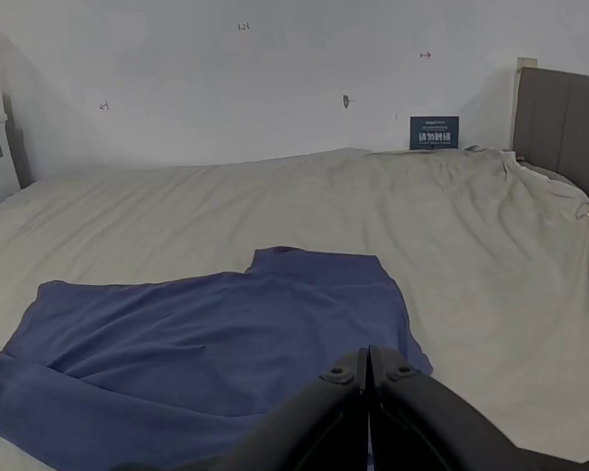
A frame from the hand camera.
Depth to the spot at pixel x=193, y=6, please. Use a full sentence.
From where the picture was taken, the spot at pixel x=193, y=6 is about 984 mm away.
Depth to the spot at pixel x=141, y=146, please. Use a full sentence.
From where the picture was taken, the spot at pixel x=141, y=146 is about 1271 mm away.
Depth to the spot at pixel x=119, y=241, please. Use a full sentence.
From where the picture was taken, the spot at pixel x=119, y=241 is about 713 mm away.
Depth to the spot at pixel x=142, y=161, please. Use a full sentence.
From where the picture was taken, the spot at pixel x=142, y=161 is about 1302 mm away.
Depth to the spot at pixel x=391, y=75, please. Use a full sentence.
From where the picture was taken, the spot at pixel x=391, y=75 is about 1003 mm away.
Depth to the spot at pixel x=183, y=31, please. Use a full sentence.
From where the picture was taken, the spot at pixel x=183, y=31 is about 1033 mm away.
